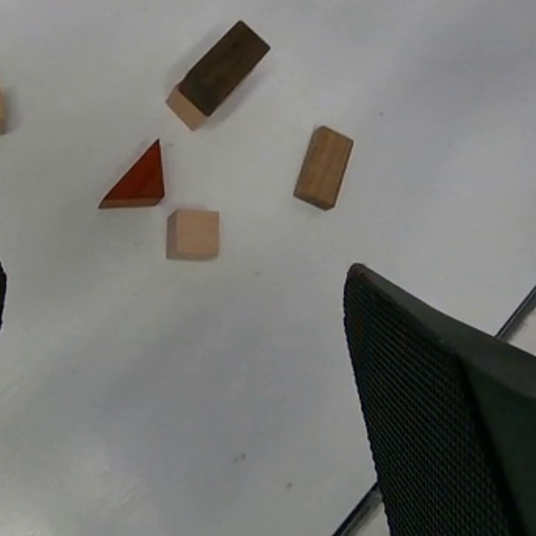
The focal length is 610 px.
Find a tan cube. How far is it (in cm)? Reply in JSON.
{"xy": [192, 233], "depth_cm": 41.1}
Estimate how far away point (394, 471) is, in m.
0.108
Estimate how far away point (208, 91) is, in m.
0.407
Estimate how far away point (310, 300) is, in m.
0.454
